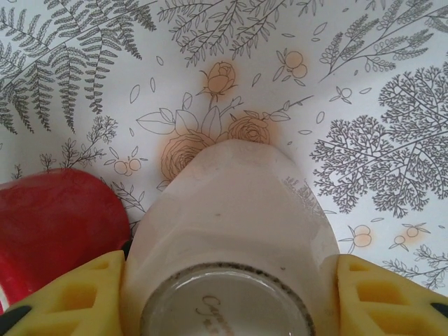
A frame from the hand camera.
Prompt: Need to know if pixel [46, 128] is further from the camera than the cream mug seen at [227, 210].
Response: yep

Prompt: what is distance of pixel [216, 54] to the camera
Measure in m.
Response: 0.165

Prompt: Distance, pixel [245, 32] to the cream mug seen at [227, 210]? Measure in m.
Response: 0.123

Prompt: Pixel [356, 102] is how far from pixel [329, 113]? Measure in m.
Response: 0.016

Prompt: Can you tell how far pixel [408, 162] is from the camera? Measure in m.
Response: 0.164

